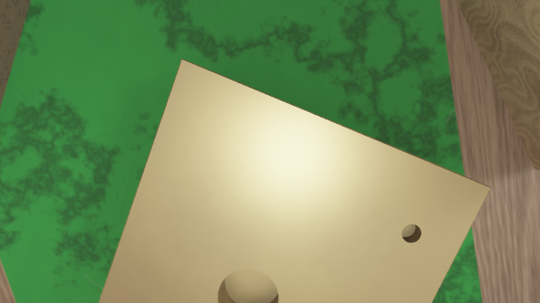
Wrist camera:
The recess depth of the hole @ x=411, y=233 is 1.0 cm.
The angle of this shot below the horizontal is 84 deg.
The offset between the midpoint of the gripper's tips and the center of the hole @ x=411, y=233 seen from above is 7.6 cm.
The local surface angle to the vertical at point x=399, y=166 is 90 deg.
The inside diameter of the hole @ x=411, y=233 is 1.0 cm.
